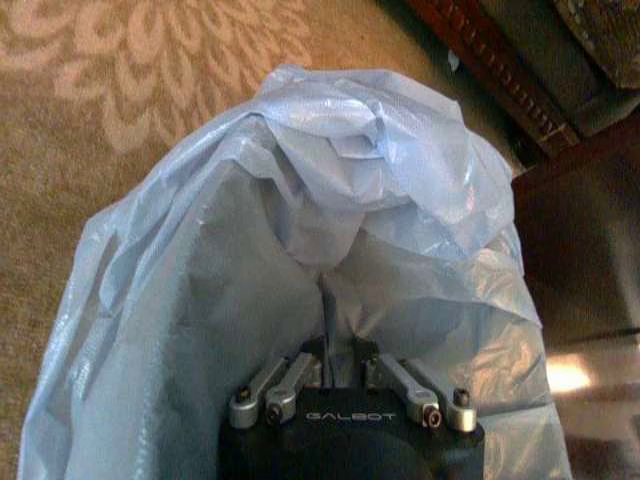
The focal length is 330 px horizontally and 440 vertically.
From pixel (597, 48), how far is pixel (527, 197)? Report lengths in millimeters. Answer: ~378 millimeters
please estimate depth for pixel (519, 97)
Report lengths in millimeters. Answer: ~825 millimeters
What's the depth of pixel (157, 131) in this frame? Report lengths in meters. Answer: ~0.352 meters
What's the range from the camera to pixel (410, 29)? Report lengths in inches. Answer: ~30.6 inches
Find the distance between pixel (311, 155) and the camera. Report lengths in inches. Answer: ~5.4 inches
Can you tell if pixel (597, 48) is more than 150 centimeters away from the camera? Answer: No
